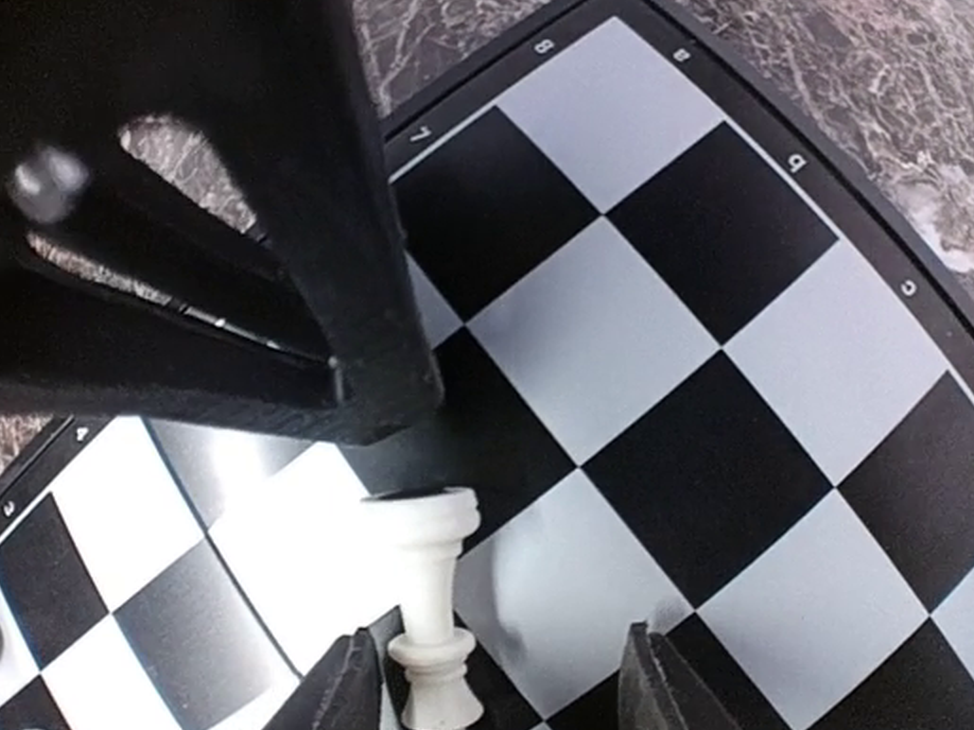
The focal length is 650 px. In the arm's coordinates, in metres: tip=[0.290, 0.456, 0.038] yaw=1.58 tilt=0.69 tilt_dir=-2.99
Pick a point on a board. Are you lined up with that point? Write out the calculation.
Board: at (723, 451)
Where the gripper would land if lowered vertically: (504, 654)
Error right in the image ≈ 0.036 m
Error up in the image ≈ 0.034 m
Image right, in the arm's axes = (cos(yaw), sin(yaw)) = (cos(1.58), sin(1.58)) = (-0.009, 1.000)
Image up, in the arm's axes = (-sin(yaw), cos(yaw)) = (-1.000, -0.009)
Move = error right × image right + error up × image up = 0.036 × (-0.009, 1.000) + 0.034 × (-1.000, -0.009) = (-0.034, 0.036) m
New position = tip + move = (0.290, 0.456) + (-0.034, 0.036) = (0.256, 0.492) m
Length of the move = √((-0.034)² + 0.036²) = 0.050 m
Lined up (within 0.02 m)? 0.050 ≥ 0.02, so no
